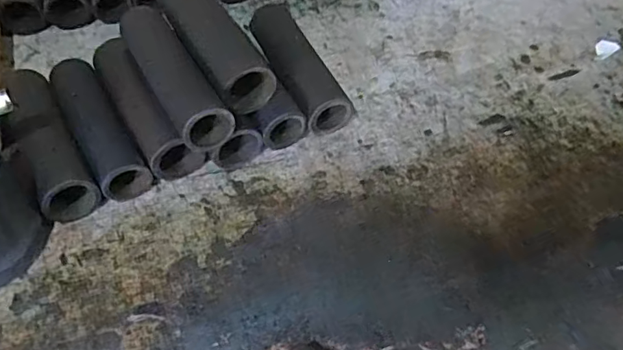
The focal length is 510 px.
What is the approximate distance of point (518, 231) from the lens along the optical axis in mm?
492

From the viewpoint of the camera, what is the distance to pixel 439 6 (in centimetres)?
68.6

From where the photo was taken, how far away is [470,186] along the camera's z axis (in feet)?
1.712

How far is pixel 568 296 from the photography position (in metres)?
0.457

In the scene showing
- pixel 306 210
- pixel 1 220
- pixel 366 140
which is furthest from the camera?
pixel 366 140

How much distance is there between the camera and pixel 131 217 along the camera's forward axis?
49.0 cm

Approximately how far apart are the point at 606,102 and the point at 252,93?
404mm

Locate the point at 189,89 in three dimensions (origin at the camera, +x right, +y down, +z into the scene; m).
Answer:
(-0.115, -0.081, 0.477)

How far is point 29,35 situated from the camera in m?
0.647

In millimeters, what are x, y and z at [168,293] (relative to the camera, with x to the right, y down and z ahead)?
(-126, 105, 444)

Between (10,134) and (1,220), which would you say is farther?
(10,134)

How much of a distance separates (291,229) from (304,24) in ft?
0.989

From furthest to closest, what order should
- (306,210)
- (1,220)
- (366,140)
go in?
(366,140) > (306,210) > (1,220)

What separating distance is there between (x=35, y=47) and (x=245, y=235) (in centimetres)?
39.3

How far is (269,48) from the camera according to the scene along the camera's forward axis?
0.588 m

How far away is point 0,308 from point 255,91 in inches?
11.89

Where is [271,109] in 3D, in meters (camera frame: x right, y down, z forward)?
(-0.040, -0.066, 0.512)

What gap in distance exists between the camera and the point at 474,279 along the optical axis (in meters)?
0.461

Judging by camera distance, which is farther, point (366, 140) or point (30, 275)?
point (366, 140)

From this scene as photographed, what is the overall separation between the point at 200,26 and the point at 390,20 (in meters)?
0.272

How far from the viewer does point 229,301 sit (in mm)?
442

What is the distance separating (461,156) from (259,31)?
0.271m
